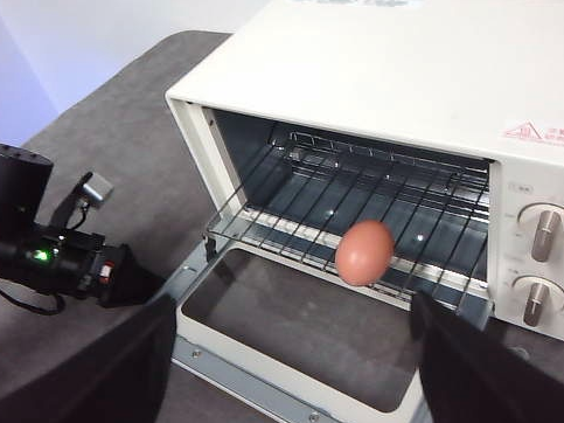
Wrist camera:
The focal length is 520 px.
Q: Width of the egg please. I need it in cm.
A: 4.4 centimeters
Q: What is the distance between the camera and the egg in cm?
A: 43.3 centimeters
